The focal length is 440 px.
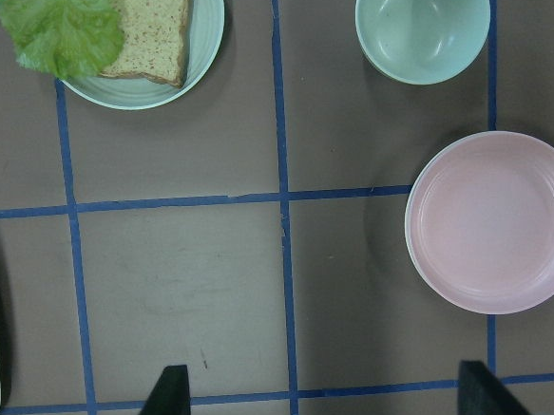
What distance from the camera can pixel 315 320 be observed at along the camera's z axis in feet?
1.70

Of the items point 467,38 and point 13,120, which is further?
point 13,120

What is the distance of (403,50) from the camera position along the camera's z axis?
0.49 meters

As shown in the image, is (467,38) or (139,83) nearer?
(467,38)

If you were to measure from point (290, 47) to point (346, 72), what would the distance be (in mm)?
68

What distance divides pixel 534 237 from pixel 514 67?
0.20 metres

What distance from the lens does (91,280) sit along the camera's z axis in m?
0.51

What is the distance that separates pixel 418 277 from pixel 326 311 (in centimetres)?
11.5

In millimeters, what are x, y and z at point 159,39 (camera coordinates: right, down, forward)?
(-123, -175, 465)

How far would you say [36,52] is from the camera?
44.7 centimetres

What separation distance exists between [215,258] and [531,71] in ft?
1.37

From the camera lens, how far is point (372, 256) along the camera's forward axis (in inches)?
20.14

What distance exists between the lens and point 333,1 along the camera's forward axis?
1.601 feet

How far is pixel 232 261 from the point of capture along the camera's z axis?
1.676 feet

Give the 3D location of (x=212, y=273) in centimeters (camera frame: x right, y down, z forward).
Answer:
(-7.5, 7.6, 51.2)

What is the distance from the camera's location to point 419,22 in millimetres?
483

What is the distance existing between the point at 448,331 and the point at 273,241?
237mm

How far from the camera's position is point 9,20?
1.426ft

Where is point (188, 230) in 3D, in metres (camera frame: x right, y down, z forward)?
(-0.101, 0.026, 0.507)

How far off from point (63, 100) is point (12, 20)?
8.9 centimetres
